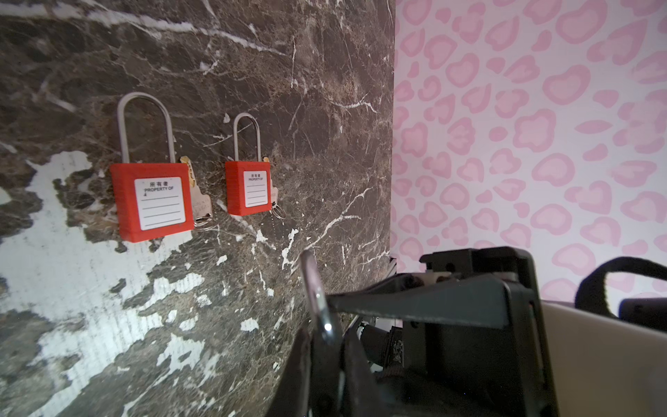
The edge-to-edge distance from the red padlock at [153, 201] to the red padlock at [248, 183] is 4.2 centimetres.
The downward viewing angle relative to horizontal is 30 deg.
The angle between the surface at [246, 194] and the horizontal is 5 deg.
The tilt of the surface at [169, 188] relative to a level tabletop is 1 deg.
